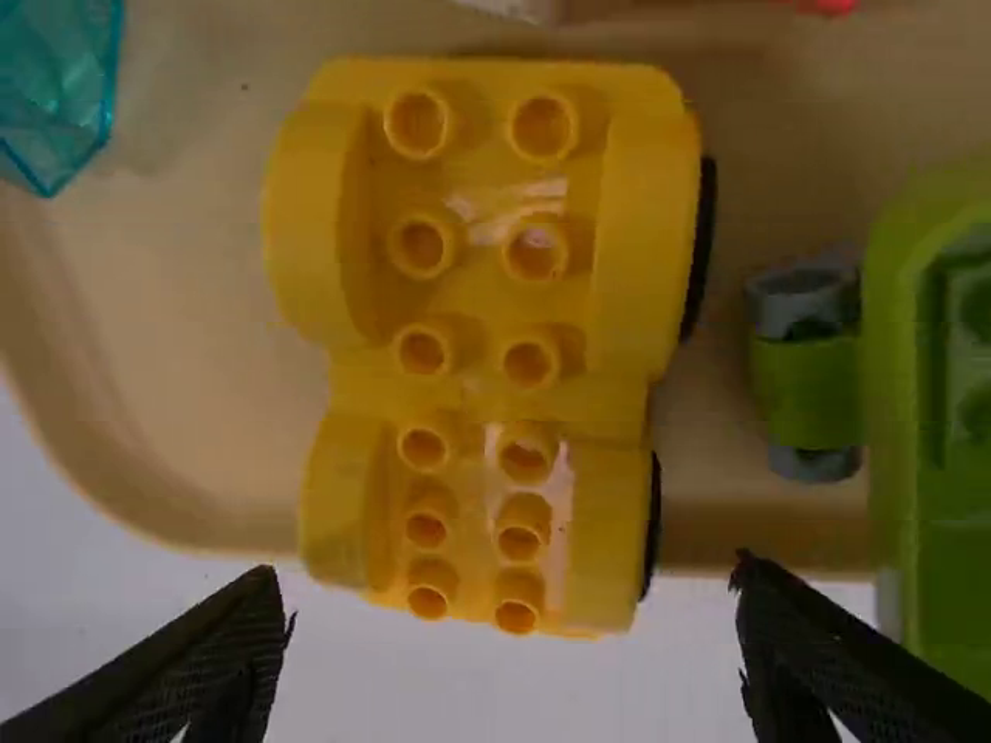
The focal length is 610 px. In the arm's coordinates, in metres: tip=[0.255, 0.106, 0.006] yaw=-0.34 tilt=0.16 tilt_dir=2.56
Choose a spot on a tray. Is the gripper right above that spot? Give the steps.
Tray: pixel (160, 375)
Spot straight below the gripper: (511, 596)
Error right in the image: about -0.085 m
Error up in the image: about 0.018 m
Image right, in the arm's axes = (cos(yaw), sin(yaw)) = (cos(-0.34), sin(-0.34)) = (0.943, -0.333)
Image up, in the arm's axes = (-sin(yaw), cos(yaw)) = (0.333, 0.943)
Move = error right * image right + error up * image up = -0.085 * (0.943, -0.333) + 0.018 * (0.333, 0.943) = (-0.074, 0.045) m
Target = tip + move = (0.255, 0.106) + (-0.074, 0.045) = (0.181, 0.151) m
Length of the move = sqrt((-0.074)^2 + 0.045^2) = 0.087 m
Lined up (within 0.02 m)? 0.087 >= 0.02, so no
